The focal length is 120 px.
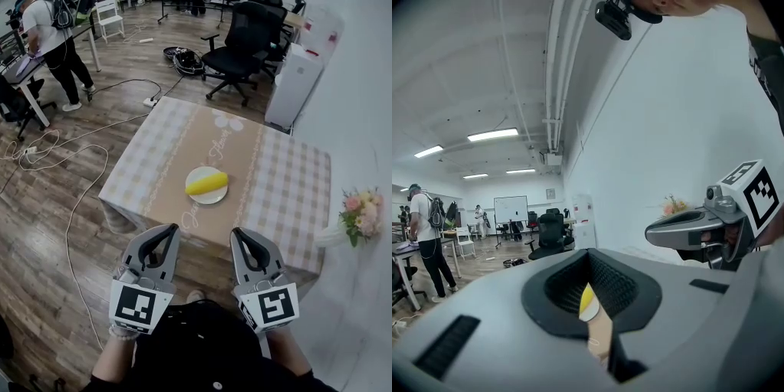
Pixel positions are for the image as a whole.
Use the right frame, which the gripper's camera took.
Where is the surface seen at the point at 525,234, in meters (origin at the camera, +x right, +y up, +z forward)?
(-2.891, -1.764, 4.744)

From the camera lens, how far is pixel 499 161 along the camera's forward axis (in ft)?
12.997

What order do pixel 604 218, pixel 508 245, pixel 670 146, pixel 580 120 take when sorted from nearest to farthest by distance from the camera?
pixel 670 146 → pixel 604 218 → pixel 580 120 → pixel 508 245

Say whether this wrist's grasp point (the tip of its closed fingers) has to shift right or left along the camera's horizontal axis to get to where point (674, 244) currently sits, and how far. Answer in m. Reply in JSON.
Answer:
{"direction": "right", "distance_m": 0.107}

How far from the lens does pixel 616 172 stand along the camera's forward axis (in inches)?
40.78

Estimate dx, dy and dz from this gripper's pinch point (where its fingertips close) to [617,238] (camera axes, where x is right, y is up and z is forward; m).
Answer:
(0.297, -0.377, 0.977)

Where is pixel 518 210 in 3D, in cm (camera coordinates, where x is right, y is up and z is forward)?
(-243.4, -50.9, 365.4)

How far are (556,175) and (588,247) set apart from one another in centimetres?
410.6

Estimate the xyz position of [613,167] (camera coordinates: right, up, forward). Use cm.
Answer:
(24.3, 27.9, 109.0)

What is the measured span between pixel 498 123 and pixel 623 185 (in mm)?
3511

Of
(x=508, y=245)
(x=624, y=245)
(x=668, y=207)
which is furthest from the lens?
(x=508, y=245)

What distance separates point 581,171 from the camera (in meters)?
2.226

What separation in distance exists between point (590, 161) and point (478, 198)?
5.243 m

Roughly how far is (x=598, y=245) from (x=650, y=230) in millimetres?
1652

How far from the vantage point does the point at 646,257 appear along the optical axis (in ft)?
2.052

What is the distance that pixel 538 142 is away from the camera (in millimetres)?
3317

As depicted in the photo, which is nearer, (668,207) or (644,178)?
(668,207)

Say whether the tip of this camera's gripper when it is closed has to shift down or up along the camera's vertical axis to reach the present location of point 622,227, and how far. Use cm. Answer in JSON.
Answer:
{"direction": "down", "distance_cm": 23.6}

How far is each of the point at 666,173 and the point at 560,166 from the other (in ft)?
15.728

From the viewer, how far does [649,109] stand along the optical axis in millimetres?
562

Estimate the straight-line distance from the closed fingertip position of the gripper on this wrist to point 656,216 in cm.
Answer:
66.3

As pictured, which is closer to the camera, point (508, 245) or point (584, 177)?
point (584, 177)

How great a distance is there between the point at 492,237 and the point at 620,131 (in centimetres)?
607.0

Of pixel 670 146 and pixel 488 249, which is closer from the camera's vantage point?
pixel 670 146

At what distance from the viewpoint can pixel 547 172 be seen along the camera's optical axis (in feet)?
16.283

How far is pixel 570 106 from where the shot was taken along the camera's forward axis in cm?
235.4

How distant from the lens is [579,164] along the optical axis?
2.346m
